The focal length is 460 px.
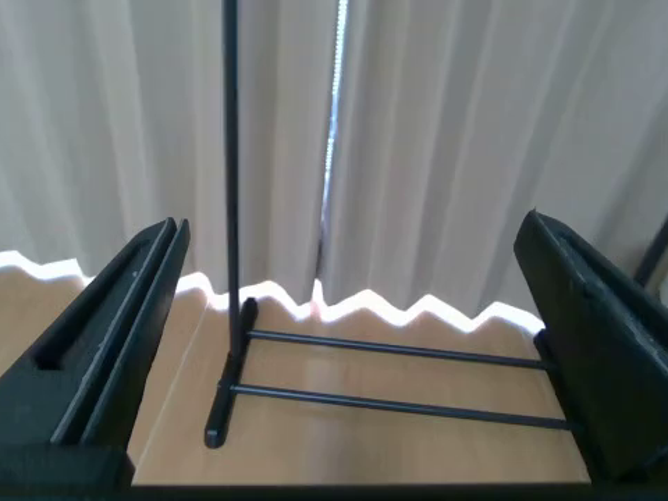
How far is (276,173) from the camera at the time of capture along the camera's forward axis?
102.8cm

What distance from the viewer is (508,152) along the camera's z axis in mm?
931

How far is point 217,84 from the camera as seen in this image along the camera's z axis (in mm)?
873

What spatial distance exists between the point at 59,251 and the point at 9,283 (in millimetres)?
153

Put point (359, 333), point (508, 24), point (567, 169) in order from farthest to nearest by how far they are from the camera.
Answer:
point (359, 333)
point (567, 169)
point (508, 24)

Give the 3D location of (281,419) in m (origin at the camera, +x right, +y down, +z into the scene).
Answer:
(-0.107, 0.340, 0.912)

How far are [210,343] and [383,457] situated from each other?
455 mm

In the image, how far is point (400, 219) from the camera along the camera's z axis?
3.435 feet

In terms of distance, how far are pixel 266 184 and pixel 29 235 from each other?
64.8 cm

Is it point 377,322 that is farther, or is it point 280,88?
point 377,322

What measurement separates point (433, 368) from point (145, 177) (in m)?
0.790

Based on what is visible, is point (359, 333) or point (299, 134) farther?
point (359, 333)

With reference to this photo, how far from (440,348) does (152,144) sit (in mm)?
816

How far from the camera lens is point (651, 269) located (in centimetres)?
80.2

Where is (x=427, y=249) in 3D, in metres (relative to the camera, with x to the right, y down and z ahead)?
(0.219, -0.002, 1.091)

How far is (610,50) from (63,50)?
1.034 meters

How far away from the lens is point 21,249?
1172 mm

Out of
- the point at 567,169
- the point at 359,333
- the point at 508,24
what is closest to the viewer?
the point at 508,24

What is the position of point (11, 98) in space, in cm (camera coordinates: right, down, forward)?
(-68.5, -32.4, 93.2)

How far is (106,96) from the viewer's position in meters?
0.938

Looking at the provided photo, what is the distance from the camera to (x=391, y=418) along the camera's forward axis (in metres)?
0.944

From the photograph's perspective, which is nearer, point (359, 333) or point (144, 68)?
point (144, 68)

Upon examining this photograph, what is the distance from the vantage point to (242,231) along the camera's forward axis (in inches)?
42.66
